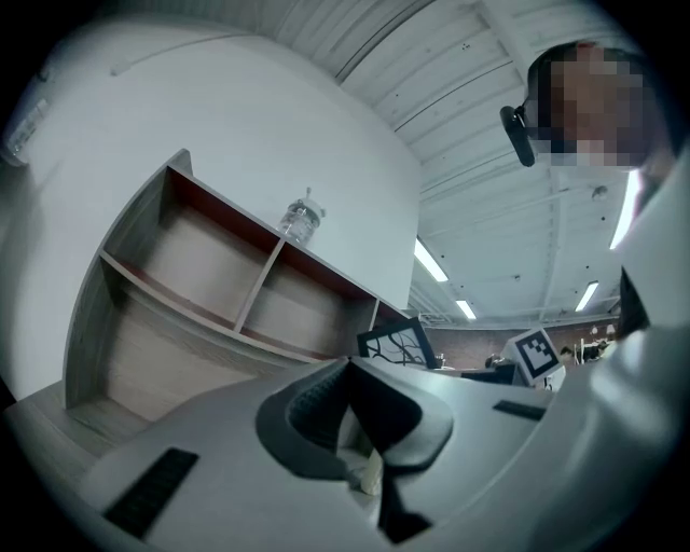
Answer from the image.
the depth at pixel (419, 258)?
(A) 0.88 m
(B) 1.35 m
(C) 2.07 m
C

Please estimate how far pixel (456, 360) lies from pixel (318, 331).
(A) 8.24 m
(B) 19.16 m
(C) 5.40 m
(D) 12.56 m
C

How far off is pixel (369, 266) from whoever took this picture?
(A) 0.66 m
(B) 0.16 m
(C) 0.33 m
A

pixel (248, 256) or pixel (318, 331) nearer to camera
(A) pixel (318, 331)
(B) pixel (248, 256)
B

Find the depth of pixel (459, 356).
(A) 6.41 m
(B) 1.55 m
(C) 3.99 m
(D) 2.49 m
C

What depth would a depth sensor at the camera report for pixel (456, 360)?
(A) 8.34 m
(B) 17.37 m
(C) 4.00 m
C

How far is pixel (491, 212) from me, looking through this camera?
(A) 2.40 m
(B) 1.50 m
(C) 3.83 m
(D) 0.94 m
B

